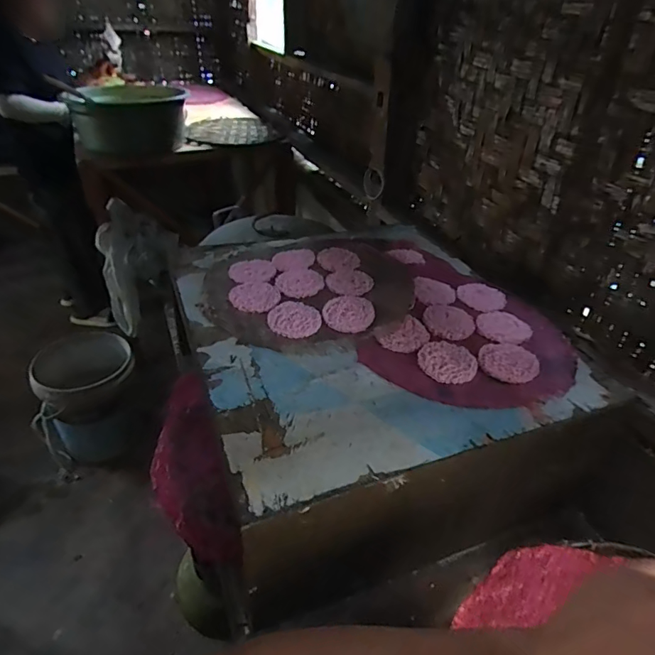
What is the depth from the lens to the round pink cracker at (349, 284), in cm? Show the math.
Edge pixels: (325, 282), (373, 282)
Real size across the line of sight ≈ 8.2 cm
Size in the image = 373 - 325 = 48 px
Focal length ≈ 480 px
Distance from the camera = focal length · real size / size in the image = 480 · 8.2 / 48 = 82.0 cm
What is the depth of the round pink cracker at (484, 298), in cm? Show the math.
Edge pixels: (457, 288), (505, 307)
Real size across the line of sight ≈ 8.7 cm
Size in the image = √((505 - 457)² + (307 - 288)²) = 52 px
Distance from the camera = focal length · real size / size in the image = 480 · 8.7 / 52 = 80.3 cm
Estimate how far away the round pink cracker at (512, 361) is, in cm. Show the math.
Edge pixels: (478, 362), (540, 364)
Real size across the line of sight ≈ 8.6 cm
Size in the image = √((540 - 478)² + (364 - 362)²) = 62 px
Distance from the camera = focal length · real size / size in the image = 480 · 8.6 / 62 = 66.6 cm
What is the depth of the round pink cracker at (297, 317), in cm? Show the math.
Edge pixels: (266, 320), (322, 320)
Real size across the line of sight ≈ 8.5 cm
Size in the image = 322 - 266 = 56 px
Distance from the camera = focal length · real size / size in the image = 480 · 8.5 / 56 = 72.9 cm
